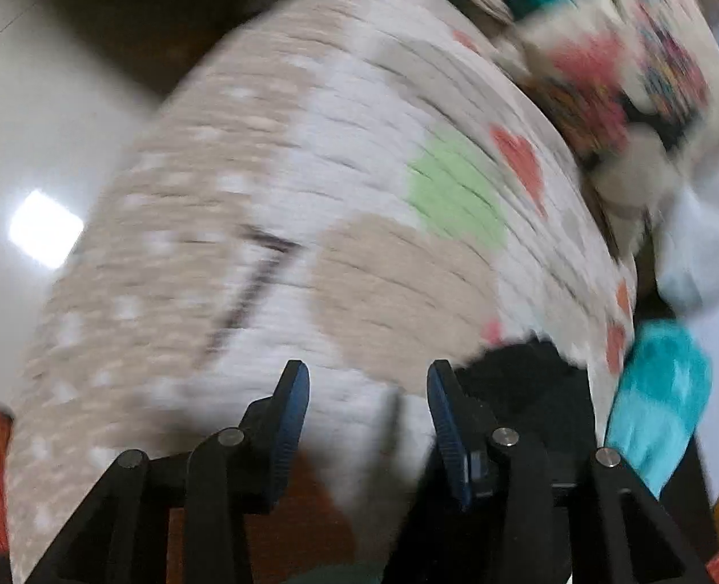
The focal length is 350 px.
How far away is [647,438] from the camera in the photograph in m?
0.323

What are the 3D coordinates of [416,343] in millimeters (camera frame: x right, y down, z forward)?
(27, 25, 167)

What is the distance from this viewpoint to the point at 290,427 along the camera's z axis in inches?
3.63

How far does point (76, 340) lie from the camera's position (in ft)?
0.363

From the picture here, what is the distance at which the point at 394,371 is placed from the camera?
0.158 m

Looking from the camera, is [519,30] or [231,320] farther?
[519,30]

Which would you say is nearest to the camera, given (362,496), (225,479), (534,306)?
(225,479)

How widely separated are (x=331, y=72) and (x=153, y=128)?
4.21 inches

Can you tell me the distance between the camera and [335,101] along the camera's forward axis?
167 millimetres

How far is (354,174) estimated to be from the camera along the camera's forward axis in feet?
0.538

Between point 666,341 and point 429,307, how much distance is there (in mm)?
475

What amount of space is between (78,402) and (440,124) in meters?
0.251

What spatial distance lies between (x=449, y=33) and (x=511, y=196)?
0.156 m

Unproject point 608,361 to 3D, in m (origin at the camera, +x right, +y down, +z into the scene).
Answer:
(0.335, 0.098, 0.382)

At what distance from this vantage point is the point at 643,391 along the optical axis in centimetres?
35.6

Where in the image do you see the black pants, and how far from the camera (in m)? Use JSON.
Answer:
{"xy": [525, 385], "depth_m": 0.190}

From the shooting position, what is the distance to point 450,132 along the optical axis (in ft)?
0.698

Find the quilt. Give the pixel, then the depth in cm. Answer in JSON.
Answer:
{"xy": [268, 213], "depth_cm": 14.1}

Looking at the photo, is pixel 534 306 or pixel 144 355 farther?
pixel 534 306
